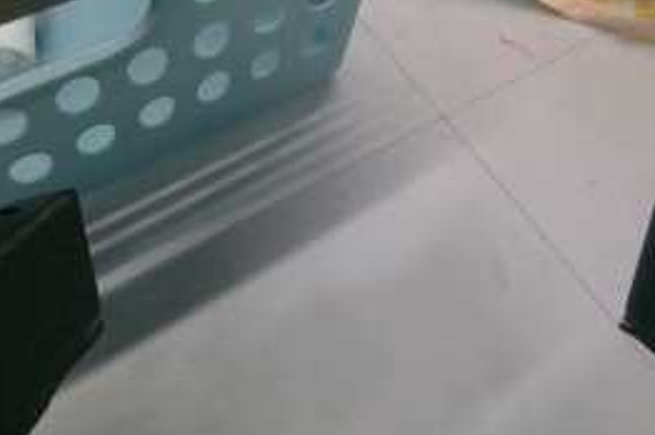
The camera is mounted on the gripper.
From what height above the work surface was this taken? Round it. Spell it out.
Thirteen centimetres.

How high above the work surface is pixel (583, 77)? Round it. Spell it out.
Zero centimetres.

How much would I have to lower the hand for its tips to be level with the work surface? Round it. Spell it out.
Three centimetres.

